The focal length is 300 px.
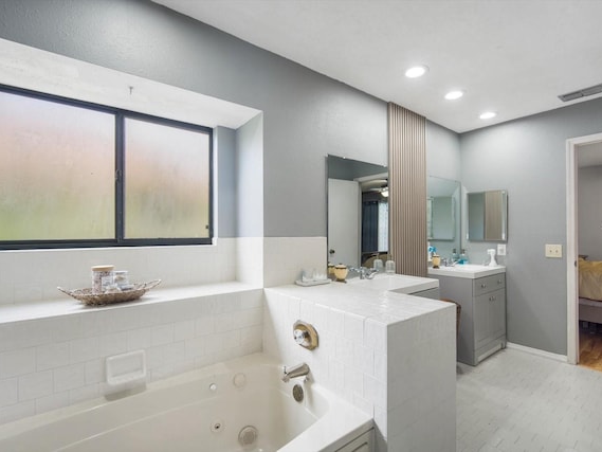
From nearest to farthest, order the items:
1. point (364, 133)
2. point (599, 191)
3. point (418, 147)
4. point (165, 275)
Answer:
point (165, 275)
point (364, 133)
point (418, 147)
point (599, 191)

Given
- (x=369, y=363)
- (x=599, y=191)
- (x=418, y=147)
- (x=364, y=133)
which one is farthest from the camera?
(x=599, y=191)

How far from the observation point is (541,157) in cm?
313

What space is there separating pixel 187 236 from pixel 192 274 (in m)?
0.30

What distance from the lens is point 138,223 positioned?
205 cm

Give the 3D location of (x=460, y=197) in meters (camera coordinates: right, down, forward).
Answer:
(2.03, -0.36, 3.79)

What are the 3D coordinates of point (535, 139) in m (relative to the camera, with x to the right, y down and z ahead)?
(2.49, -0.92, 3.16)

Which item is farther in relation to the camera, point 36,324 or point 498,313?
point 498,313

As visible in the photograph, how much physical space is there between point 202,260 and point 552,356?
352 centimetres

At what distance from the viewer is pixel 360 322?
1.36 m

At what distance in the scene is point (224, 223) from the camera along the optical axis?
231 centimetres

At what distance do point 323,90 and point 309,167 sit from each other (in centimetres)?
65

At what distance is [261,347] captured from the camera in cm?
202

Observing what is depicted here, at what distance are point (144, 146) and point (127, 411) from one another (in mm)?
1609

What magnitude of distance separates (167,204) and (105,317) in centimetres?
93

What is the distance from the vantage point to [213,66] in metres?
1.86

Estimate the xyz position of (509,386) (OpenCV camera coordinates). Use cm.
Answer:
(174, 134, 249)

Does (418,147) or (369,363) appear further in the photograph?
(418,147)

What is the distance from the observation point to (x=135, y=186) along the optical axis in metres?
2.06

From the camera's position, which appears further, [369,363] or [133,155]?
[133,155]

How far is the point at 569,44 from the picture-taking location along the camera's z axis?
1.96 meters

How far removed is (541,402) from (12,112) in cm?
401

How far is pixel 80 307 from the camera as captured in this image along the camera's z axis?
1524mm
